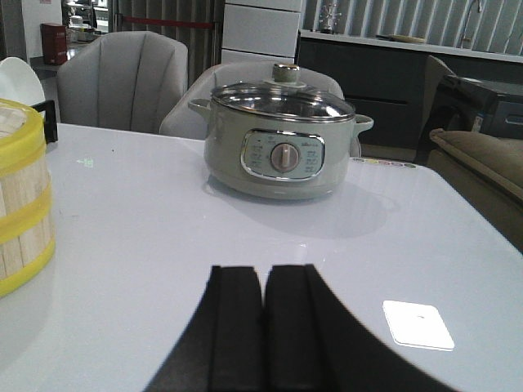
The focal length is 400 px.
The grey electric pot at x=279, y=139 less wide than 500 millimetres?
yes
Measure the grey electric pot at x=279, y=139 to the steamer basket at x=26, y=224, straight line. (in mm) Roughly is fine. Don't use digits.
three hundred twenty-three millimetres
